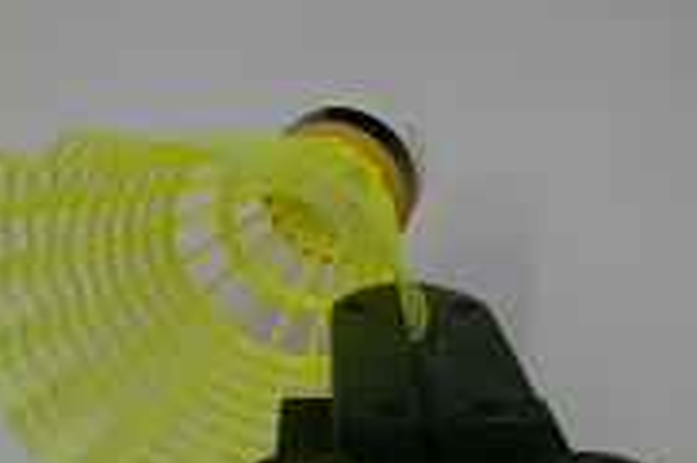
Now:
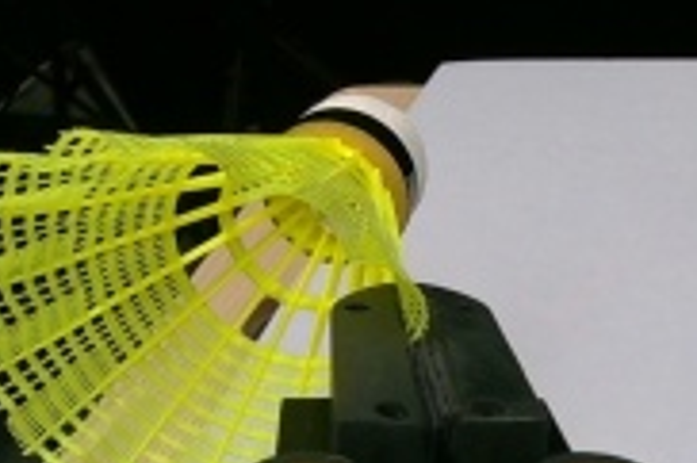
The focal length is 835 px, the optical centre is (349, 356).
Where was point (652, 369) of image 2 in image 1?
[153, 7]
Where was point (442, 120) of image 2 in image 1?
out of view
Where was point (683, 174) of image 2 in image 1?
out of view
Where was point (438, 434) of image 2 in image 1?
on the gripper
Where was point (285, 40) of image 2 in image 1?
out of view
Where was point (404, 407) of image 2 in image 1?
on the gripper
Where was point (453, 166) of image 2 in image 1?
out of view
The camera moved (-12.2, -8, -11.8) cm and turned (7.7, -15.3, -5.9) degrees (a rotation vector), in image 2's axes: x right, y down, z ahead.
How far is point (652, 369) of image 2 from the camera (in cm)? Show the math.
In image 1: (153, 7)
Lens distortion: small
With the camera's turn undone = (153, 7) rotated by (-7.7, 15.3, 5.9) degrees = (412, 133)
Shift in x = 412 - 652 = -240 px
Pixels from centre = 412 - 349 = 63 px
Depth = (focal length * move right - pixels from centre * move ahead) / shift = (835 * (-12.2) - 63 * (-11.8)) / (-240) = (-10187 - (-743.4)) / (-240) = -9443.6 / (-240) = 39.3 cm
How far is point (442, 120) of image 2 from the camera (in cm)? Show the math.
In image 1: out of view, so can't triangulate
Depth ≈ 57.0 cm
